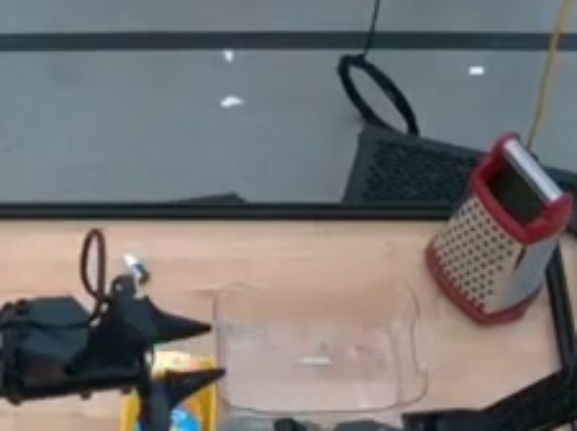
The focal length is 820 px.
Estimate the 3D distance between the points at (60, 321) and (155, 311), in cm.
14.1
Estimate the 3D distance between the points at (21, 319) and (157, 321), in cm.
17.3
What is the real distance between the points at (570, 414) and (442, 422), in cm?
13.7
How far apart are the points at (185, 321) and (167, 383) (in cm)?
8.6
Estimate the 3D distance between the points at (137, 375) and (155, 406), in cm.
5.0
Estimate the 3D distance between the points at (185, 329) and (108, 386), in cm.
11.0
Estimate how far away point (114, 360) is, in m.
0.779
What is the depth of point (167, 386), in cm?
80.1
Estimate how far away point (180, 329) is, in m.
0.867
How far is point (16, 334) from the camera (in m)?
0.705
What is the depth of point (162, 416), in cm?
76.9
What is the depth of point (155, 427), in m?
0.768
